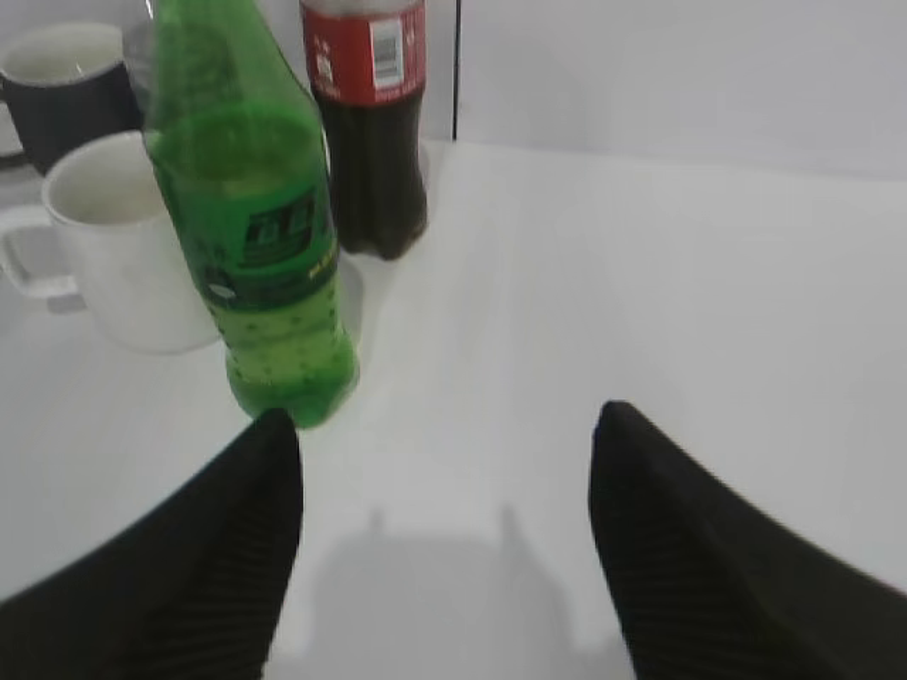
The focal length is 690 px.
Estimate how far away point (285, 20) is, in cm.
48.1
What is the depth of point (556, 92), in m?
0.48
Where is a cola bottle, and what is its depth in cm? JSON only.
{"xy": [363, 43], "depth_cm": 32.7}
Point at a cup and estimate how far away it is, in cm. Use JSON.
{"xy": [48, 67], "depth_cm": 45.7}
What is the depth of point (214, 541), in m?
0.08
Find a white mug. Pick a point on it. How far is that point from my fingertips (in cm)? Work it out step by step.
Where the fingertips would meet: at (449, 459), depth: about 12.1 cm
White mug: at (102, 201), depth: about 36.4 cm
Forward = object depth - fingertip depth = 36.4 - 12.1 = 24.3 cm
Right of the fingertips: about -18.2 cm
Down from the fingertips: about -8.4 cm
Distance = sqrt(forward^2 + right^2 + down^2) = sqrt(24.3^2 + (-18.2)^2 + (-8.4)^2) = 31.5 cm
